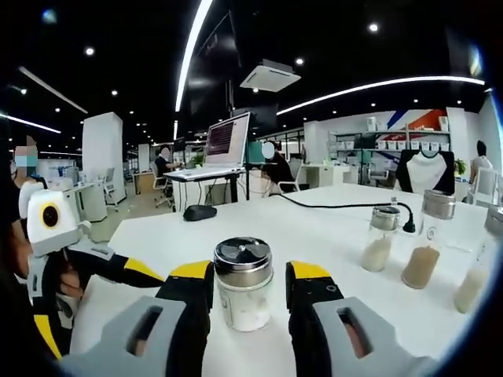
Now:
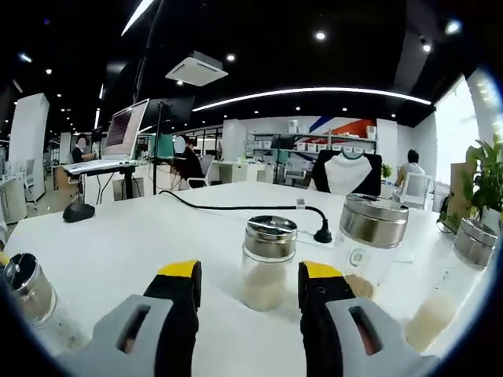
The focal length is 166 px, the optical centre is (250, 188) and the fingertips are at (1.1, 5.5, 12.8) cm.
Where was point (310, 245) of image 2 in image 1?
[402, 235]
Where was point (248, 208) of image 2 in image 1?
[354, 206]
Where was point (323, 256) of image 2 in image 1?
[409, 242]
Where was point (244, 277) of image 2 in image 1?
[366, 249]
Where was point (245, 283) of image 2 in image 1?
[366, 253]
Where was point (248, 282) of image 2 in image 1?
[368, 252]
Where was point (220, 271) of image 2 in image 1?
[344, 250]
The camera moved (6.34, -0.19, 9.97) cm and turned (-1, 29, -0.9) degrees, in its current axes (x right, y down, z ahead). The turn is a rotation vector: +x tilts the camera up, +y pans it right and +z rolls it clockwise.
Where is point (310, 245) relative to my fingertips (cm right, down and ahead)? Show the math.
In image 1: (402, 235)
Lens distortion: too large to triangulate
Depth by eye ≈ 27.2 cm
Right of the camera ≈ 10.9 cm
Down from the camera ≈ 10.3 cm
From the fingertips = (right, down, depth) − fingertips = (10.9, 10.3, 27.2) − (1.1, 5.5, 12.8) = (9.8, 4.8, 14.4) cm
Is that point where the fingertips would close? no
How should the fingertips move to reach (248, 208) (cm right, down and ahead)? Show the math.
In image 1: (354, 206)
Lens distortion: too large to triangulate
Depth by eye ≈ 37.1 cm
Right of the camera ≈ -0.3 cm
Down from the camera ≈ 4.5 cm
From the fingertips = (right, down, depth) − fingertips = (-0.3, 4.5, 37.1) − (1.1, 5.5, 12.8) = (-1.4, -1.0, 24.3) cm
Is that point where the fingertips would close? no
